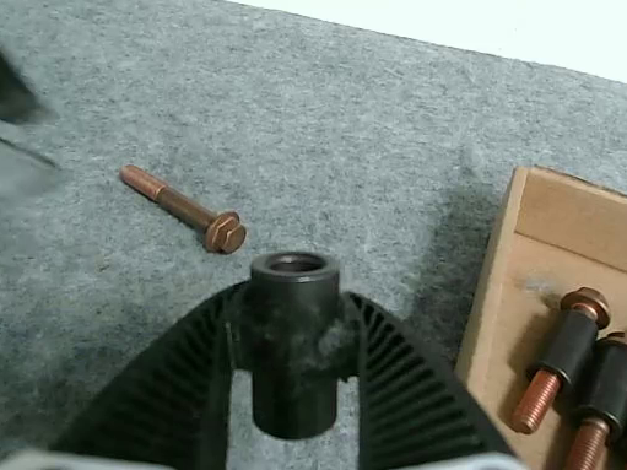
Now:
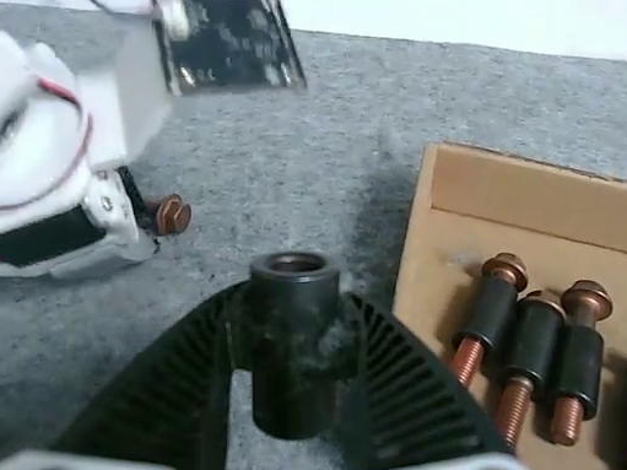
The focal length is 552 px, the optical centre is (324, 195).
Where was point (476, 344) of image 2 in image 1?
[552, 377]
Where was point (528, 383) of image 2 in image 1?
[604, 426]
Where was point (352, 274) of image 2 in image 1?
[427, 287]
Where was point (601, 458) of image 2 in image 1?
out of view
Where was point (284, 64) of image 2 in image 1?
moved
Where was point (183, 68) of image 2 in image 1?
moved
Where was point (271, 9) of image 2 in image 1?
moved
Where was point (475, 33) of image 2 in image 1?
[566, 57]
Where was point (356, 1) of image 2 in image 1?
[448, 12]
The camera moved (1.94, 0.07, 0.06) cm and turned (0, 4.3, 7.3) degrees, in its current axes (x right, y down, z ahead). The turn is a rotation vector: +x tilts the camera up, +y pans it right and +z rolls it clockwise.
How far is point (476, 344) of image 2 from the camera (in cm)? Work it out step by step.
Match in image 1: (552, 377)
Lens distortion: small
Corrected for the turn = (552, 377) rotated by (0, -4.3, -7.3) degrees = (525, 345)
Parallax in x = 525 − 476 = 49 px
Pixels from centre = 525 − 324 = 201 px
Depth = (focal length × move right − pixels from centre × move ahead) / parallax = (552 × 1.94 − 201 × 0.06) / 49 = (1070.88 − 12.06) / 49 = 1058.82 / 49 = 21.6 cm
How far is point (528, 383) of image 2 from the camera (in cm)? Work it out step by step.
Match in image 1: (604, 426)
Lens distortion: small
Corrected for the turn = (604, 426) rotated by (0, -4.3, -7.3) degrees = (580, 384)
Parallax in x = 580 − 528 = 52 px
Pixels from centre = 580 − 324 = 256 px
Depth = (focal length × move right − pixels from centre × move ahead) / parallax = (552 × 1.94 − 256 × 0.06) / 52 = (1070.88 − 15.36) / 52 = 1055.52 / 52 = 20.3 cm
